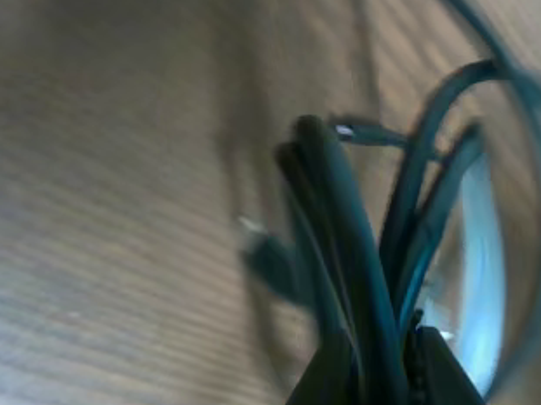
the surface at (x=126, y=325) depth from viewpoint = 196 mm
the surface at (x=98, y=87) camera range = 180 mm
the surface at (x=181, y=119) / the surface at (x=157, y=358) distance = 81 mm
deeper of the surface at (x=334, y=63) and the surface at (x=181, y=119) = The surface at (x=334, y=63)
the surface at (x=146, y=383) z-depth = 203 mm
